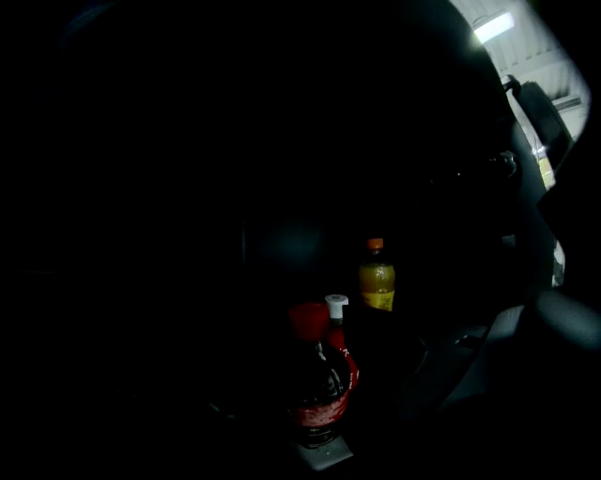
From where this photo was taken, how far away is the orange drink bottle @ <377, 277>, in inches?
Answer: 8.0 inches.
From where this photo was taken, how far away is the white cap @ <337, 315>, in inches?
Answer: 5.8 inches.
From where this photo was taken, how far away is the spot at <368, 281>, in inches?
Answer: 8.2 inches.
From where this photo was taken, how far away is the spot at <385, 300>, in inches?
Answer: 7.7 inches.
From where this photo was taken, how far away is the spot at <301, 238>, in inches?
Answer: 10.6 inches.
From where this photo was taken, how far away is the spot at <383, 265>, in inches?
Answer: 8.1 inches.
